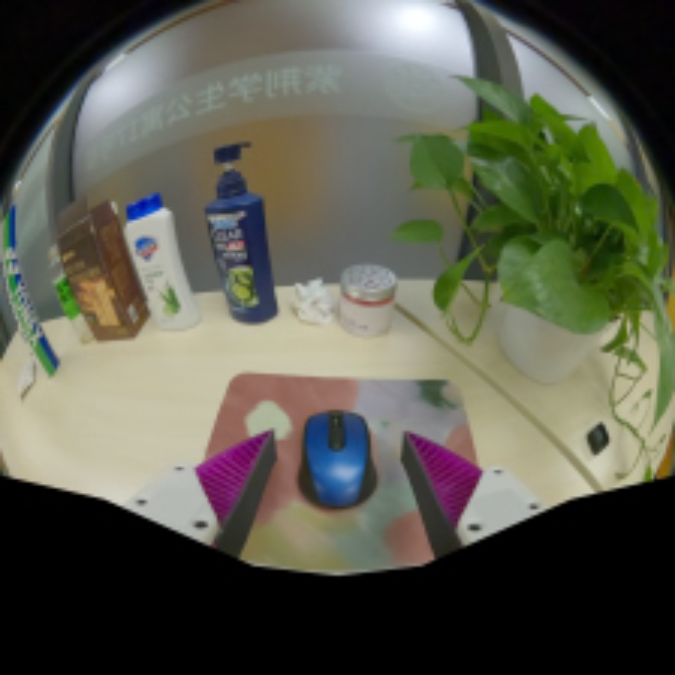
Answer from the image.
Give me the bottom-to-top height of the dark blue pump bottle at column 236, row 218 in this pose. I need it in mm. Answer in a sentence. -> The dark blue pump bottle at column 236, row 218 stands 227 millimetres high.
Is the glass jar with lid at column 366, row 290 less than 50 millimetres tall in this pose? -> no
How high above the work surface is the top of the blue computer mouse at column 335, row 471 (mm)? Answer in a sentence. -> Measured up from the work surface, the highest point of the blue computer mouse at column 335, row 471 is at 40 millimetres.
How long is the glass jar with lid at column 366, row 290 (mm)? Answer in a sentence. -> Tip to tip, the glass jar with lid at column 366, row 290 measures about 88 millimetres.
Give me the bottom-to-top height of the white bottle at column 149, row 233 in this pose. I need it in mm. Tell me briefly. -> The white bottle at column 149, row 233 stands 192 millimetres high.
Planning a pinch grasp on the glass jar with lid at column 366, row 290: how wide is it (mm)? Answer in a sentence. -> Width-wise, the glass jar with lid at column 366, row 290 comes in at 61 millimetres.
